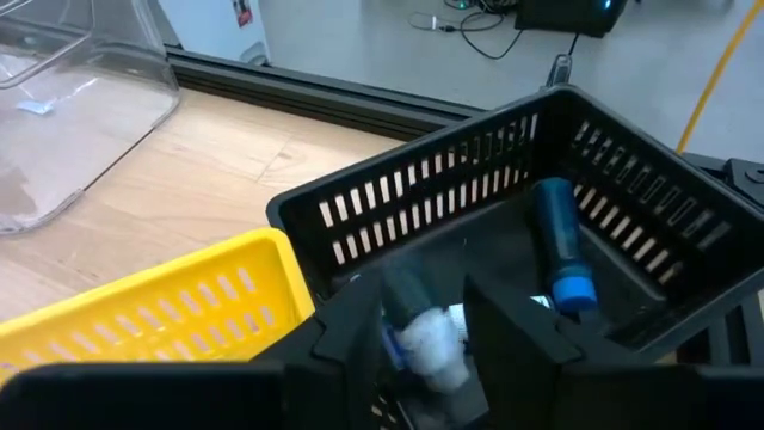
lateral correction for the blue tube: Right
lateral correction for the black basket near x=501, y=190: Right
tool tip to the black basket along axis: 10 centimeters
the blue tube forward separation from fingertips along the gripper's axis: 6 centimeters
